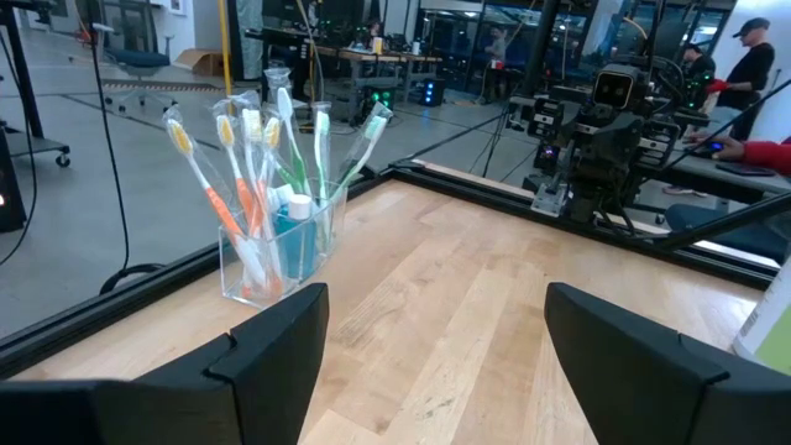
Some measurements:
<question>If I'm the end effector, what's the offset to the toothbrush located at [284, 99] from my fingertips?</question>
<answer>left 13.1 centimeters; up 3.8 centimeters; forward 34.1 centimeters</answer>
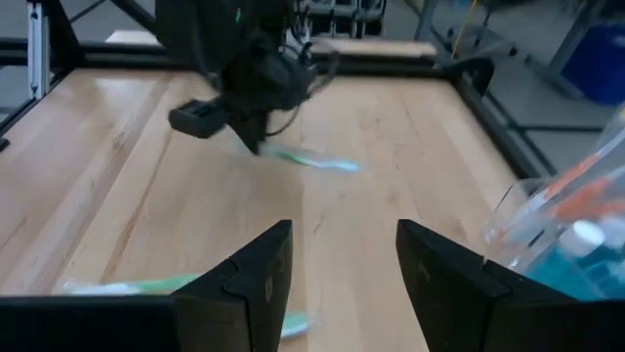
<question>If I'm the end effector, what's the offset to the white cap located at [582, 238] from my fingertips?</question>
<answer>right 20.5 centimeters; down 7.7 centimeters; forward 12.2 centimeters</answer>
